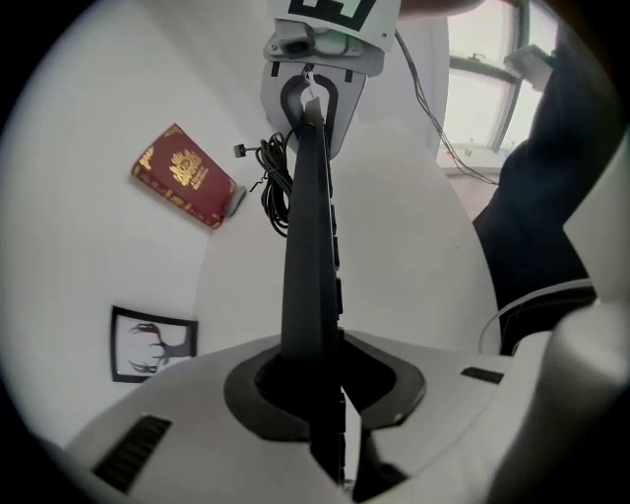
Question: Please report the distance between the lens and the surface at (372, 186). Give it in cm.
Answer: Its depth is about 24.4 centimetres.

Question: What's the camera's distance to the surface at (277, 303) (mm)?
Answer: Approximately 230 millimetres.

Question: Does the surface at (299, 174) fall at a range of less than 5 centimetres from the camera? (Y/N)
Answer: N.

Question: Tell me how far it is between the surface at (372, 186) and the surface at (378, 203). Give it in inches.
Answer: They're about 1.6 inches apart.

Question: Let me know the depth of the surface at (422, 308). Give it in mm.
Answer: Approximately 154 millimetres.

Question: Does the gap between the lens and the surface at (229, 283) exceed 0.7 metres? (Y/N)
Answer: N.

